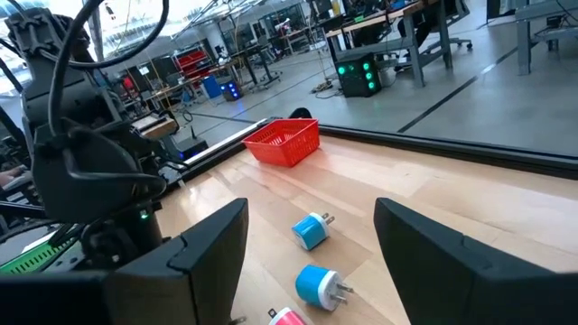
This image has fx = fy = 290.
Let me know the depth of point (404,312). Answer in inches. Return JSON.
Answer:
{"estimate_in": 9.5}
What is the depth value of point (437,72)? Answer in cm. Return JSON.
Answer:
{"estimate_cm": 330.4}
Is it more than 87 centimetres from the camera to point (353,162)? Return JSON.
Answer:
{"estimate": false}
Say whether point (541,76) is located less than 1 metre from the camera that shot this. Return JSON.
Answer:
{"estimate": false}
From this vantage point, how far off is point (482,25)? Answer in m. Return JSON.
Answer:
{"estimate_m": 4.248}
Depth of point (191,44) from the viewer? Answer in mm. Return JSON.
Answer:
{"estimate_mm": 4634}
